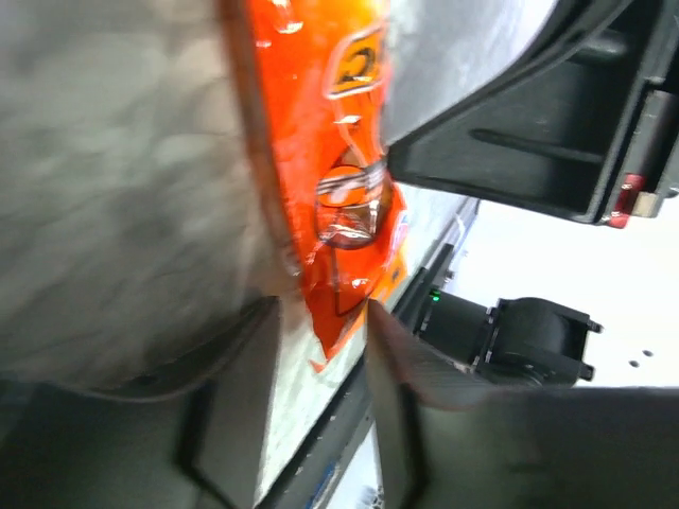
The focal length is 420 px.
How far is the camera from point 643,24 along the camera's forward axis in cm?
14.0

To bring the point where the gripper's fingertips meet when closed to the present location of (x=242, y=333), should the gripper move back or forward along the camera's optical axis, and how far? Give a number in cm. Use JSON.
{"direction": "back", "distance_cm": 4.6}

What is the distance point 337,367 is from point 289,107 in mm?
185

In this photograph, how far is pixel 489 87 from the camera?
158mm

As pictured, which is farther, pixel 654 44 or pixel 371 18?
pixel 654 44

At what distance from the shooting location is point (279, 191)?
13.3 centimetres

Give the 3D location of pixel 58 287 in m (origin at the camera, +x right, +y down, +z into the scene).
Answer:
(-0.052, 0.006, 0.076)

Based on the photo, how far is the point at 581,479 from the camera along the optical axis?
29 millimetres

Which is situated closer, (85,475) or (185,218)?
(85,475)

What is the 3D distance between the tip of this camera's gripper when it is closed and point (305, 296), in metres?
0.015

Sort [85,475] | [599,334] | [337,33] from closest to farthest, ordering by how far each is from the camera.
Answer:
[85,475] < [337,33] < [599,334]

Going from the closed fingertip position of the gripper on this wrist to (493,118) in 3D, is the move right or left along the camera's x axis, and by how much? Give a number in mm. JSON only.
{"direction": "right", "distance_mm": 64}

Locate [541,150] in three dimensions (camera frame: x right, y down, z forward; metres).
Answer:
(0.077, -0.041, 0.156)

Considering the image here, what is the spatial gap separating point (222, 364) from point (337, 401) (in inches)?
8.37

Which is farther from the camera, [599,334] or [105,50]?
[599,334]

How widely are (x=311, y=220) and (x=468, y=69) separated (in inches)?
9.74

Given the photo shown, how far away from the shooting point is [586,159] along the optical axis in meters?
0.153

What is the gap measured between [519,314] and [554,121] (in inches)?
10.05

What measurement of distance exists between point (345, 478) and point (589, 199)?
12.87 inches

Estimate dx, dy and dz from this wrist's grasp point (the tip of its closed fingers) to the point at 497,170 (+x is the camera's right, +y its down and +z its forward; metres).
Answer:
(0.067, -0.051, 0.010)

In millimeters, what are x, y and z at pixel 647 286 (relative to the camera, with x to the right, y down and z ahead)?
(449, 43, 595)

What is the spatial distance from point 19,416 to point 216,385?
0.139 ft

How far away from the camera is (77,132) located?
0.230ft

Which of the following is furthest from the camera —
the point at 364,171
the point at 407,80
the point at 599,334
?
the point at 599,334

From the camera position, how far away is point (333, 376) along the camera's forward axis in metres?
0.253

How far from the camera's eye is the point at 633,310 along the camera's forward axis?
62.0 cm

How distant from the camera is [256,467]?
0.355 feet
